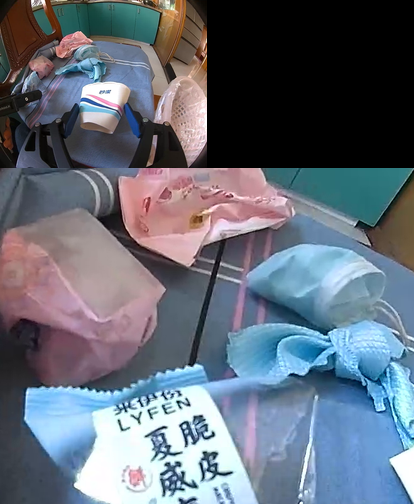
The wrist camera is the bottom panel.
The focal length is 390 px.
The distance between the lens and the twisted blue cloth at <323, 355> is 20 cm.
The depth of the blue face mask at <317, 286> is 22 cm.
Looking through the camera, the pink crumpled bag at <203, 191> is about 25 cm away.
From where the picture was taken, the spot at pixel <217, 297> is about 24 cm away.
